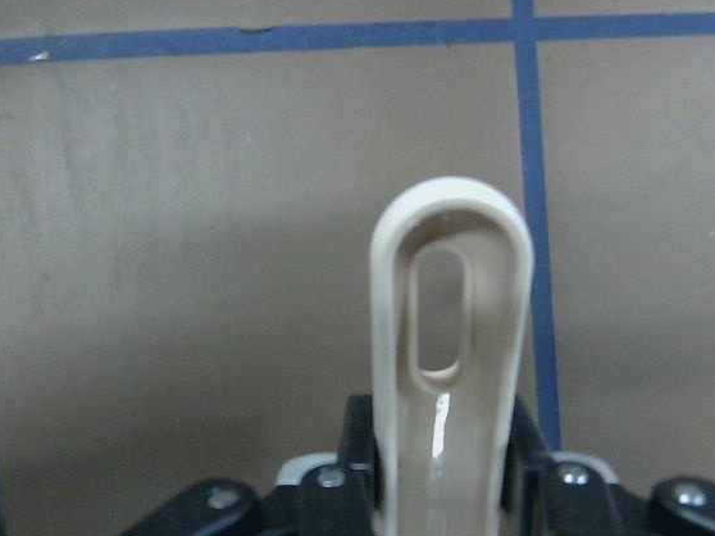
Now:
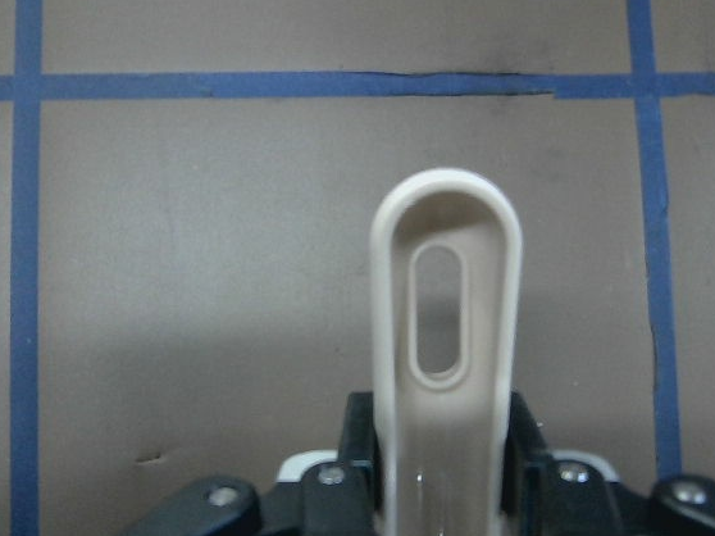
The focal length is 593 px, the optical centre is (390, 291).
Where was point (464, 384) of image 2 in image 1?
moved
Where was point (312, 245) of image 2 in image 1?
out of view
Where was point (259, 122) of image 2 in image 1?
out of view
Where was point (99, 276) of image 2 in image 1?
out of view
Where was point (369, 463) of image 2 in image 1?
on the gripper
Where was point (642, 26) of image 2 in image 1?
out of view
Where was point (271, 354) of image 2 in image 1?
out of view
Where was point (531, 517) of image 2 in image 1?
on the gripper
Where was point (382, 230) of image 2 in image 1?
moved
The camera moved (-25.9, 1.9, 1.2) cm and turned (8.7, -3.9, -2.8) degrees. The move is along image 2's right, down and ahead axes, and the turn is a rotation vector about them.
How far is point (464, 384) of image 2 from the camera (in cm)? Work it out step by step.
Match in image 1: it moved, so can't triangulate
Depth by eye ≈ 15.3 cm
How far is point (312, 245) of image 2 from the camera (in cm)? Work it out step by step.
Match in image 1: out of view, so can't triangulate
Depth by eye ≈ 22.8 cm
